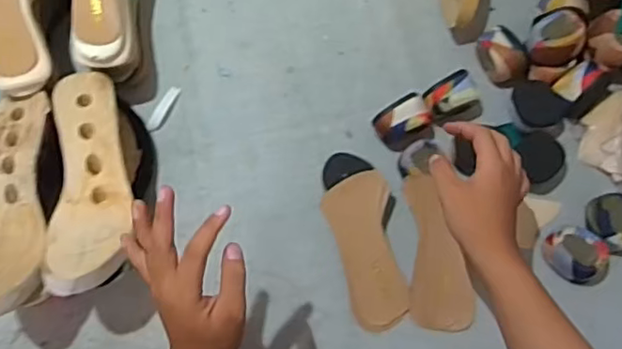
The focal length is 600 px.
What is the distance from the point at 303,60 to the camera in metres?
0.738

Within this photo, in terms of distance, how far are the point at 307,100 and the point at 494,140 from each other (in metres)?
0.261

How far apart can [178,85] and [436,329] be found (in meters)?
0.411

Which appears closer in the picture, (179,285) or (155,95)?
(179,285)

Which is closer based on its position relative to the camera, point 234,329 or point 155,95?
point 234,329

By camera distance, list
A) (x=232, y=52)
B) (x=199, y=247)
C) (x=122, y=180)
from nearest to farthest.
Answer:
1. (x=199, y=247)
2. (x=122, y=180)
3. (x=232, y=52)

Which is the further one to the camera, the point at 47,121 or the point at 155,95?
the point at 155,95

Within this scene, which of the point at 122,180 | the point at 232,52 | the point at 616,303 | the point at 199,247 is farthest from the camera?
the point at 232,52

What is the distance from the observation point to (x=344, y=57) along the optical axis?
733mm

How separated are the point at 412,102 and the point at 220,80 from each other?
0.781ft

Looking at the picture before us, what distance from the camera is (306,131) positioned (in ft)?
2.323

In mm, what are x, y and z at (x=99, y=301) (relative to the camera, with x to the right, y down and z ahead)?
(-226, 136, 639)

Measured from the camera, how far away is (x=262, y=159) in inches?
27.55

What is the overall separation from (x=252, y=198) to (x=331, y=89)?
163 mm

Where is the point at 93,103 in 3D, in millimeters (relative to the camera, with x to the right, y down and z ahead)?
(-224, -73, 617)

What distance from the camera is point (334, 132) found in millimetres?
704

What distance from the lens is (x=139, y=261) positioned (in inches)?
18.51

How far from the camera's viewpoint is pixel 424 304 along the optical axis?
62.8 centimetres

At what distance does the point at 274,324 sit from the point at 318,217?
12.6 centimetres

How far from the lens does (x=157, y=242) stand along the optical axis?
44.2 centimetres

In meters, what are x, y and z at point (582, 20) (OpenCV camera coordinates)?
(0.302, -0.172, 0.667)

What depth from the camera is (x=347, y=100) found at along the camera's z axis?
28.16 inches

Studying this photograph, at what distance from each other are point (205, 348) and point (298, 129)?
326mm
